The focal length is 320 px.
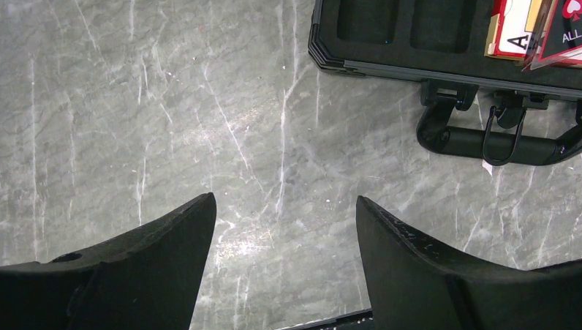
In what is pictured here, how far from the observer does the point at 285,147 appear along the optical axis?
0.944 ft

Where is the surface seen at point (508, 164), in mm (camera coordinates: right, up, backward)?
(198, 1, -280)

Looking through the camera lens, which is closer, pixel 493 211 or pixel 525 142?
pixel 525 142

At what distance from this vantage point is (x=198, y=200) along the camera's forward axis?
0.13 m

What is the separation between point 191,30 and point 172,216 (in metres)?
0.22

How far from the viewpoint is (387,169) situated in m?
0.29

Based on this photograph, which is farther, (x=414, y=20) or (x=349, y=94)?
(x=349, y=94)

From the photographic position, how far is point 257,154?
0.29 m

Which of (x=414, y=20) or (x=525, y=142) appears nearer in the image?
(x=414, y=20)

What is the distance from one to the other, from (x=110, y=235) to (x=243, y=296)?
14.3 centimetres

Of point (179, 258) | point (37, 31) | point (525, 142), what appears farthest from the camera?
point (37, 31)

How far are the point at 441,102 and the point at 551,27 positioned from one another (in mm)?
77

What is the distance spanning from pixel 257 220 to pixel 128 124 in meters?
0.15

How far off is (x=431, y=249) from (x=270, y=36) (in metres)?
0.24

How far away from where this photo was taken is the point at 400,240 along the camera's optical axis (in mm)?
90

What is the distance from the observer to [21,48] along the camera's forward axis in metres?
0.28

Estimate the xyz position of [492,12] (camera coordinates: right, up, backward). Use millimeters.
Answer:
(137, 104, -209)

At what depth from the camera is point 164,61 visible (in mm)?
280

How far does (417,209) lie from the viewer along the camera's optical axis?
0.955ft

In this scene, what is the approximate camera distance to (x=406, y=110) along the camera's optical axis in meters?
0.28

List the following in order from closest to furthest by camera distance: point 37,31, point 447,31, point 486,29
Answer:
1. point 486,29
2. point 447,31
3. point 37,31

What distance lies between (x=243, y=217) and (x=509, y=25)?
0.840ft

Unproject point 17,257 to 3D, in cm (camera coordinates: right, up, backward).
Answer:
(-27.6, -9.3, -32.0)
